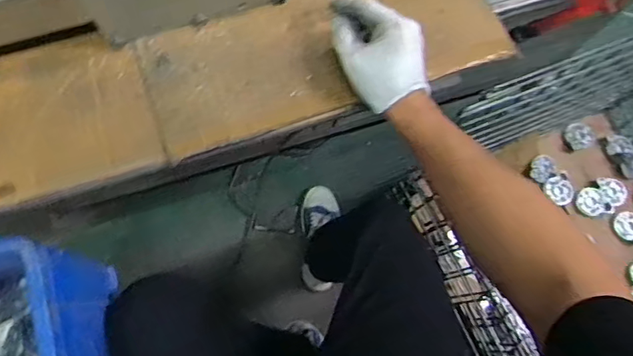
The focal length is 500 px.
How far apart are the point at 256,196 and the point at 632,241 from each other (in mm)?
944

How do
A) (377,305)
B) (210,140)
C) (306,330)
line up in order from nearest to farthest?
(210,140) < (377,305) < (306,330)

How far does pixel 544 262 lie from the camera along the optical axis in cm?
46.2

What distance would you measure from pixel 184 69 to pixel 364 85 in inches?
7.91

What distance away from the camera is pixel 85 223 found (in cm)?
120.0

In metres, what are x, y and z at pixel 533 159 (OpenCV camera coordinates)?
(0.533, -0.046, 1.272)

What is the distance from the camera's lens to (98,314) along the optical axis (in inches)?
28.10

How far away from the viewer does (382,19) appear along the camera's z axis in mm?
506

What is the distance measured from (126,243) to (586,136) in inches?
48.01

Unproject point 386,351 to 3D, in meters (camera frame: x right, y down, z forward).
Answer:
(0.115, 0.289, 0.835)

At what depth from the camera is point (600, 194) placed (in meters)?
1.289

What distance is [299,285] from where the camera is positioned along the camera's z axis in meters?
1.308

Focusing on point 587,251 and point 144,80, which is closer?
point 144,80

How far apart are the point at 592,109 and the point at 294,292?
0.855m

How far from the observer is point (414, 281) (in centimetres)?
82.7

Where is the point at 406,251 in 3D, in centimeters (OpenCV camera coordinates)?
(14.8, 12.1, 83.2)

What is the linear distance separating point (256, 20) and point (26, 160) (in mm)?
297

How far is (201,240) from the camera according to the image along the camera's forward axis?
128.9 cm

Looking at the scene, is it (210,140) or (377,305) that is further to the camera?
(377,305)

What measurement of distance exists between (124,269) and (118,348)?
56.7cm

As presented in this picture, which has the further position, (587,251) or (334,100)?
(587,251)

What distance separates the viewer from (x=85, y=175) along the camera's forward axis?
1.636 feet

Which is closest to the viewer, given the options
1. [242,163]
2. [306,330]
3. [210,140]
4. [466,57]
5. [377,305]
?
[210,140]
